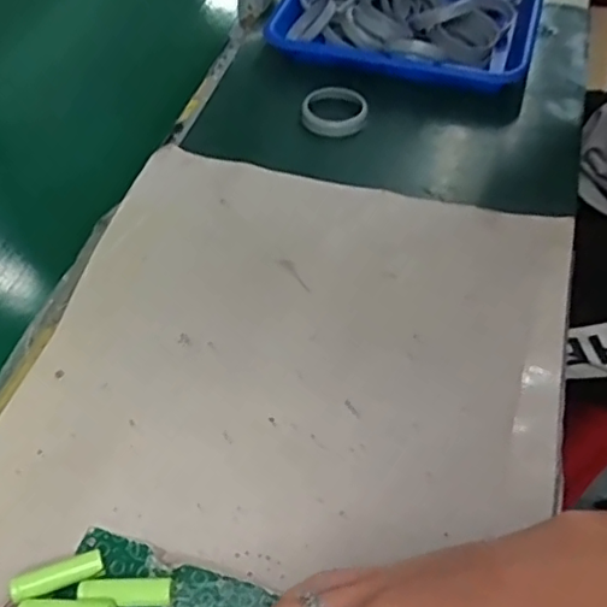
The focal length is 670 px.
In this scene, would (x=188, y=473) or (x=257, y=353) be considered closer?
(x=188, y=473)

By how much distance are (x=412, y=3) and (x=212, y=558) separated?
1.958 feet

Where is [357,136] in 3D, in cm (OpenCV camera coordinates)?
(4.6, -14.8, 63.4)

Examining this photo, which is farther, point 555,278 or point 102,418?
point 555,278

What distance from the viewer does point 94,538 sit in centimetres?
35.9

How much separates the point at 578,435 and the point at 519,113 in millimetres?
402

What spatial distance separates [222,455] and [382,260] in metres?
0.188

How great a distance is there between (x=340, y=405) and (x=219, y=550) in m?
0.121

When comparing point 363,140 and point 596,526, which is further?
point 363,140

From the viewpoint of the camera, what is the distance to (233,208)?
0.533m

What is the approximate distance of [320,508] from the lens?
37.7 cm

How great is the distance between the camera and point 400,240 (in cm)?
50.7

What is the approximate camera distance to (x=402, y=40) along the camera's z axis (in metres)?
0.634

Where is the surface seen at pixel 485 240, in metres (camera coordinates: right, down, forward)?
(0.132, -0.044, 0.515)

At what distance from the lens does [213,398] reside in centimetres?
42.7

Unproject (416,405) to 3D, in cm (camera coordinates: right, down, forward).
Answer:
(7.0, 6.5, 42.6)

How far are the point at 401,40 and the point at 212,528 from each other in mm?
467

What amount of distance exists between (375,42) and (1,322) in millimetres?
493

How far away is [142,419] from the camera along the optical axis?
1.353 feet

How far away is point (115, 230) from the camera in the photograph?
20.52 inches

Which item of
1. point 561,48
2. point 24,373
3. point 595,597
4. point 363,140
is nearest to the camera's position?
point 595,597

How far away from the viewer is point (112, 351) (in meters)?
0.446

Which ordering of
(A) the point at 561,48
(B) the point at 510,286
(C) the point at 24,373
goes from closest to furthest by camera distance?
1. (C) the point at 24,373
2. (B) the point at 510,286
3. (A) the point at 561,48
